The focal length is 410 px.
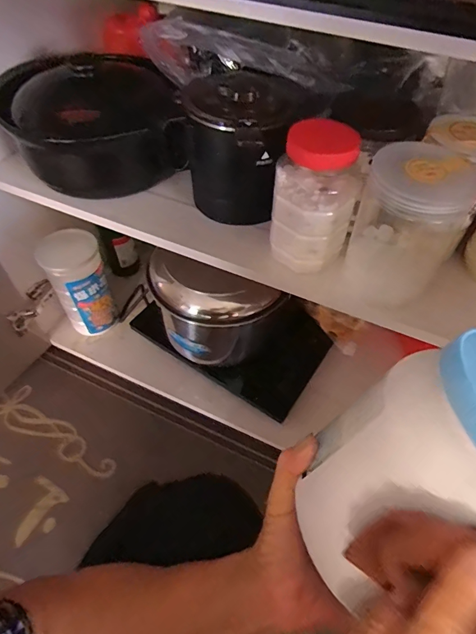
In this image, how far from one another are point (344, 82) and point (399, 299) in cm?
29.5

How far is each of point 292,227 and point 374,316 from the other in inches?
5.34

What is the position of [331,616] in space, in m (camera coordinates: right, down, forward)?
(0.061, 0.194, 0.271)

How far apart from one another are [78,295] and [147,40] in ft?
1.416

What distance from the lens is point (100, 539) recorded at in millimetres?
405

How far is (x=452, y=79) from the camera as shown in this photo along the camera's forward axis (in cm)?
40.8

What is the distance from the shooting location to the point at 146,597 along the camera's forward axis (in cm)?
30.3

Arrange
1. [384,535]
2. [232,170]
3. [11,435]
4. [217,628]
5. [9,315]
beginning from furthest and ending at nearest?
1. [11,435]
2. [9,315]
3. [232,170]
4. [217,628]
5. [384,535]

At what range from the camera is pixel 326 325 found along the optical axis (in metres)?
0.772

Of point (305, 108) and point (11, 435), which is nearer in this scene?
point (305, 108)

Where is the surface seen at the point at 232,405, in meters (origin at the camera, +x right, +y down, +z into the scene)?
(-0.010, 0.164, 0.772)

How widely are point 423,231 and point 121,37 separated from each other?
1.975ft

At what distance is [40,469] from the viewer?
779 millimetres

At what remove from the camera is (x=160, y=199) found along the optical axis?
22.55 inches

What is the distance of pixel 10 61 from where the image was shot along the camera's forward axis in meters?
0.597

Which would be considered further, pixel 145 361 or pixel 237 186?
pixel 145 361

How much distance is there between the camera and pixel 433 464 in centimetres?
21.0

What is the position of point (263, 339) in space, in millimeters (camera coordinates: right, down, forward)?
(49, 43, 775)

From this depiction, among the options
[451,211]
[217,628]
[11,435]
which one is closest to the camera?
[217,628]

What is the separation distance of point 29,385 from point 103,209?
0.471 metres

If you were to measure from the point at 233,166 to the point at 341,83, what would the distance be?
188mm

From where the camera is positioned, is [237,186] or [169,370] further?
[169,370]

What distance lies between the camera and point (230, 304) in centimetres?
64.4
